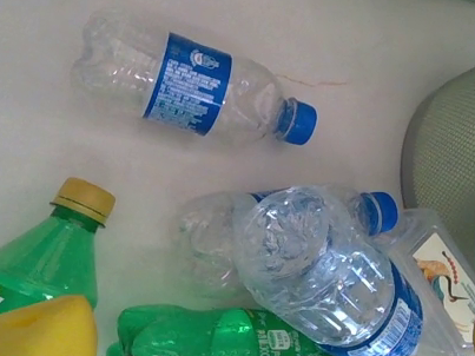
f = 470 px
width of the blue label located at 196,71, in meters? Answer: 0.040 meters
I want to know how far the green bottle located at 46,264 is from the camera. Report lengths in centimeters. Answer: 23.0 centimeters
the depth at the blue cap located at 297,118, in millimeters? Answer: 316 millimeters
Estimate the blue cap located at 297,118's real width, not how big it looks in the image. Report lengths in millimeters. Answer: 25 millimeters
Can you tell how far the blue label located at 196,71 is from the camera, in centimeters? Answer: 27.6 centimeters
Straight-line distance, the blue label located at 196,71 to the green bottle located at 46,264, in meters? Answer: 0.132 meters
